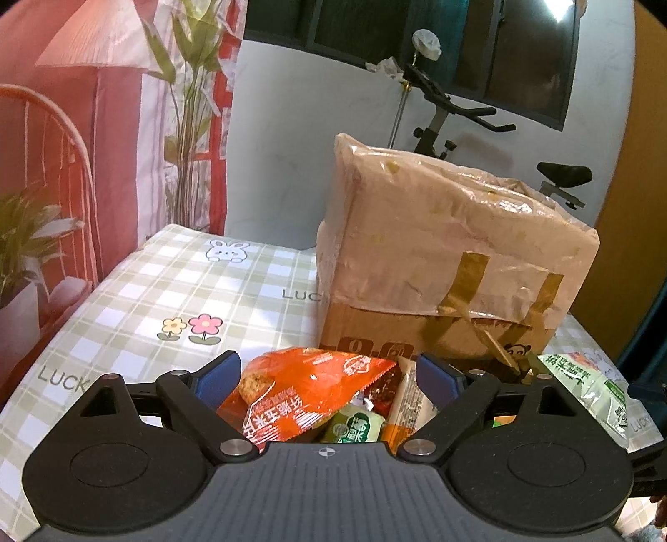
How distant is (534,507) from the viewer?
0.035 m

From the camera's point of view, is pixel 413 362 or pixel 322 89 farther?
pixel 322 89

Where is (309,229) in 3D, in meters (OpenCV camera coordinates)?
(-0.092, -0.279, 1.596)

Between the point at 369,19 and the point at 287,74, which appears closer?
the point at 287,74

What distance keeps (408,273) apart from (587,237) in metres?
0.211

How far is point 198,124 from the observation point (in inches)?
23.65

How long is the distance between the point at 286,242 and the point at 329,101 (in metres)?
0.725

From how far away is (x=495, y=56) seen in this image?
1.190m

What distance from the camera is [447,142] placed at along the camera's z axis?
1.213 m

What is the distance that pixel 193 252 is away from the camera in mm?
494

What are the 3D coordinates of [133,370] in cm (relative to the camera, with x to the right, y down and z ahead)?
(-20.5, 9.2, 27.3)

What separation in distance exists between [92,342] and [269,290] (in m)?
0.257

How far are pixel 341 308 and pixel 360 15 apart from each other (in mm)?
1775

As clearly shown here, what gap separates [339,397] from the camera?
0.214 m

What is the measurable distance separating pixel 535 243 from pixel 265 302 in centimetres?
33.6

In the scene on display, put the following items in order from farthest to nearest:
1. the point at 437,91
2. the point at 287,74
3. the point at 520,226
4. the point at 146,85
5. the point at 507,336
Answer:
the point at 437,91 → the point at 287,74 → the point at 146,85 → the point at 507,336 → the point at 520,226

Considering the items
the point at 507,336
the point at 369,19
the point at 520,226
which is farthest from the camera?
the point at 369,19

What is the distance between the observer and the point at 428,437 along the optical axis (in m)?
0.063

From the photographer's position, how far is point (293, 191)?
1.405 meters

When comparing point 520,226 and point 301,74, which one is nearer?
point 520,226

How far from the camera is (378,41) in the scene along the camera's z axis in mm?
1381

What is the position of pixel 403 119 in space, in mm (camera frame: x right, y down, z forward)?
(445, -962, 1623)

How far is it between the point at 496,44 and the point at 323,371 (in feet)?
6.293
